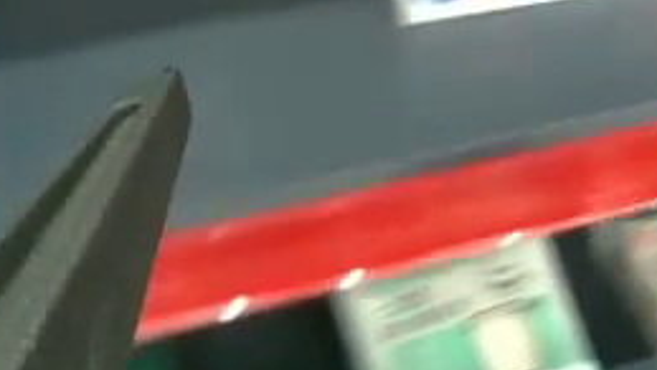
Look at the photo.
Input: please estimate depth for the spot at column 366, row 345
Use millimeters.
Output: 652 millimeters.
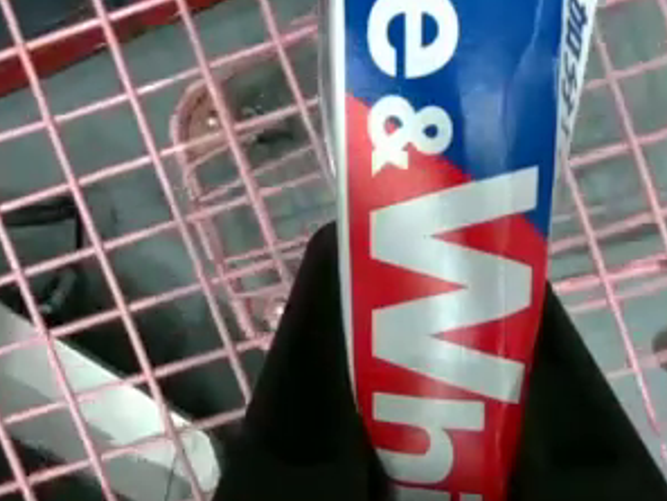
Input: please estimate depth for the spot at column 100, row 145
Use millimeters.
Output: 838 millimeters.
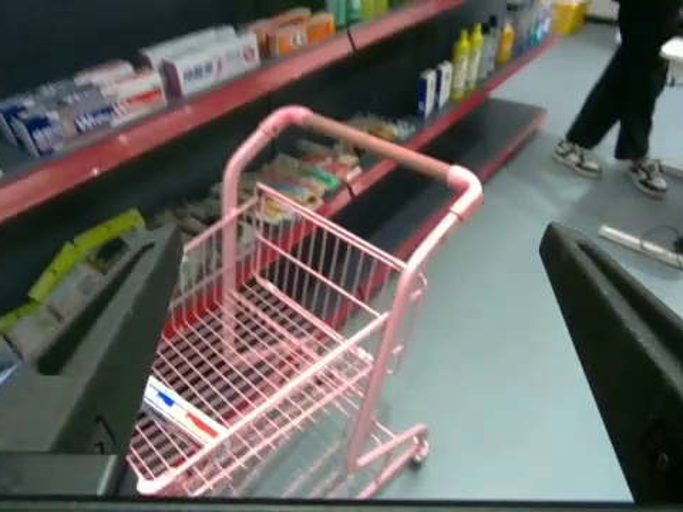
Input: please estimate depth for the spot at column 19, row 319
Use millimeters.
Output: 973 millimeters.
